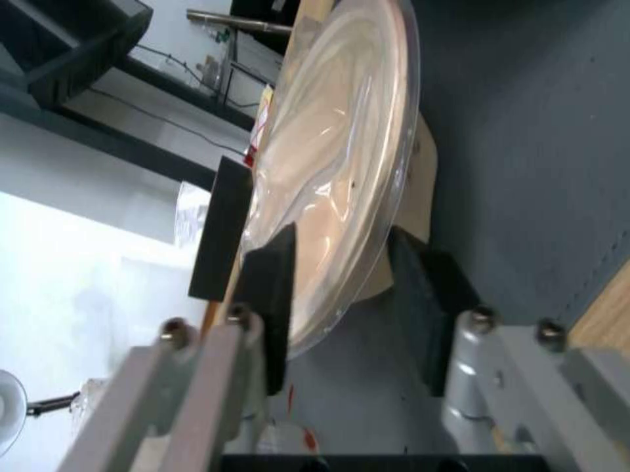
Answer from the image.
Is it the case that pixel (486, 79) is closer to the camera than pixel (205, 232)? Reply YES or NO.
YES
Compared with pixel (257, 84), is pixel (256, 44) farther from the camera? Reply YES or NO.
YES
What's the distance from my viewpoint to pixel (2, 298)?
28.7 in
What's the 3D distance pixel (256, 44) to pixel (486, 79)?
96.0 in
Work out which of pixel (182, 27) and pixel (504, 119) is closer to the camera.
Pixel (504, 119)
